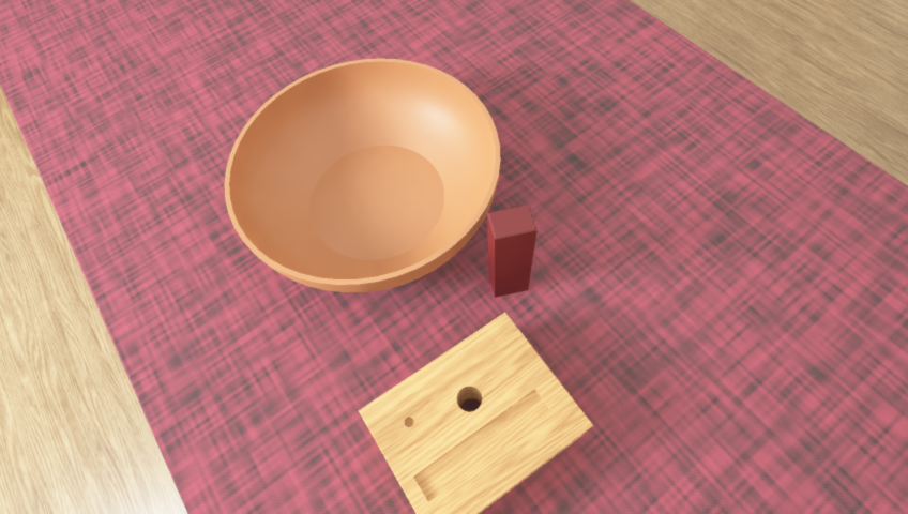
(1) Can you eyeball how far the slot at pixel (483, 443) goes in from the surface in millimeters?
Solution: 3 mm
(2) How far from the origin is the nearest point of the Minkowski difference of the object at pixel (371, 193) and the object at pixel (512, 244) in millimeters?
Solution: 14 mm
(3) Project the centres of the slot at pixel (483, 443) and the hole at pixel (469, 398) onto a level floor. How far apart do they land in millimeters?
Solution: 27 mm
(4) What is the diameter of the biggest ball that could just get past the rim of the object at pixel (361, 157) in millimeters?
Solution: 196 mm
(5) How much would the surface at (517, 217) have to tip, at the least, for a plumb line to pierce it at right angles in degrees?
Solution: 0 degrees
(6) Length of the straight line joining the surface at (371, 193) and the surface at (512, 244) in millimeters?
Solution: 164 mm
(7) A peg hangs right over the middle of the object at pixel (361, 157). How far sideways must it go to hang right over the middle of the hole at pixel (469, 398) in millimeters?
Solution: 187 mm
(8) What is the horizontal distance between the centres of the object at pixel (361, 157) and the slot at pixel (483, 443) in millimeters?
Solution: 214 mm
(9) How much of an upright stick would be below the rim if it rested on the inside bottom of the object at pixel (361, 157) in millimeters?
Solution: 55 mm
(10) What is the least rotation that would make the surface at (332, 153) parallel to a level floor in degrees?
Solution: 29 degrees
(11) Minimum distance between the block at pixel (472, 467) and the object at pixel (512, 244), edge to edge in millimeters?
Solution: 26 mm
